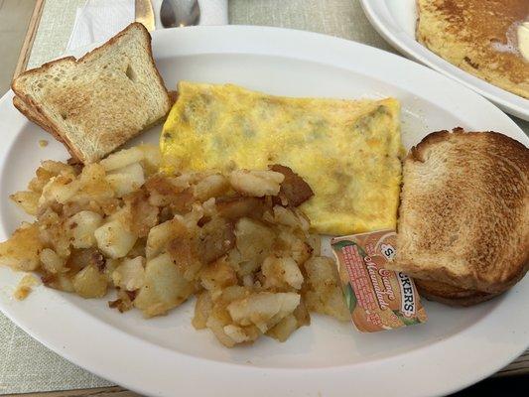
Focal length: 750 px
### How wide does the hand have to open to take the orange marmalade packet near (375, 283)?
3.1 cm.

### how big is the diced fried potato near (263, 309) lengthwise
3.3 cm.

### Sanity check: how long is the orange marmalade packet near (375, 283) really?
5.2 cm.

